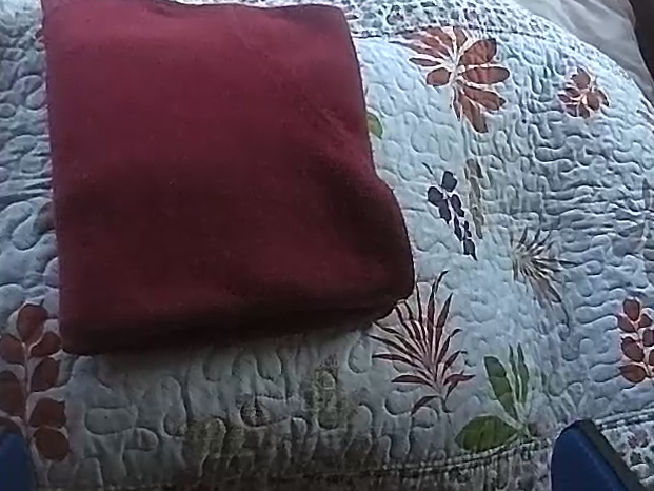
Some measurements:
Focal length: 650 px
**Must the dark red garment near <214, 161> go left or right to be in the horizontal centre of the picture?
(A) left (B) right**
B

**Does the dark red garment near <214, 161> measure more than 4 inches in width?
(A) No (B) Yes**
B

